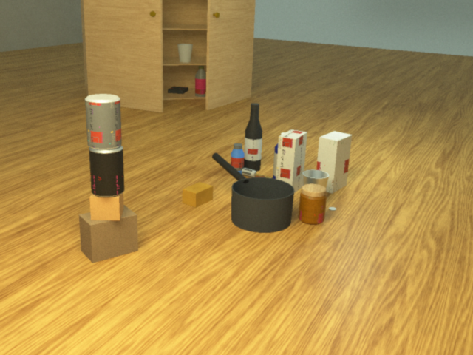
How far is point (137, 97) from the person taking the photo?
106.88 inches

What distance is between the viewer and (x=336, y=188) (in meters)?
1.759

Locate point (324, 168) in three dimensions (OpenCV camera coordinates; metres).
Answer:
(0.277, -0.027, 1.734)

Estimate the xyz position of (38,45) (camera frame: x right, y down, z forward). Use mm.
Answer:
(-1740, -1156, 4847)

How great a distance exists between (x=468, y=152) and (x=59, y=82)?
7.681ft

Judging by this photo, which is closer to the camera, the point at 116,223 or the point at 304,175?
the point at 116,223

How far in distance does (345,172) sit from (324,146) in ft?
0.435

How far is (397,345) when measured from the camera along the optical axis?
3.340ft

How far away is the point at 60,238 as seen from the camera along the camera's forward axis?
4.514 ft

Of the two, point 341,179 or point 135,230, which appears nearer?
point 135,230

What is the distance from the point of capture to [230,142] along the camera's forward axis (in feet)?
7.370

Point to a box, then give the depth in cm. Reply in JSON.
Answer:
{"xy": [291, 157], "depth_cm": 167.0}

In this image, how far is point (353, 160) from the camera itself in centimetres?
207.2

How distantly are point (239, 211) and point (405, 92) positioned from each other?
7.631 feet

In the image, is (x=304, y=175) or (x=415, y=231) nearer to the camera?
(x=415, y=231)

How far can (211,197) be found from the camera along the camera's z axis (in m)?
1.645

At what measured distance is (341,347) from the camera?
1.004 metres

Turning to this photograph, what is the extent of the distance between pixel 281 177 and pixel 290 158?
7.0 centimetres
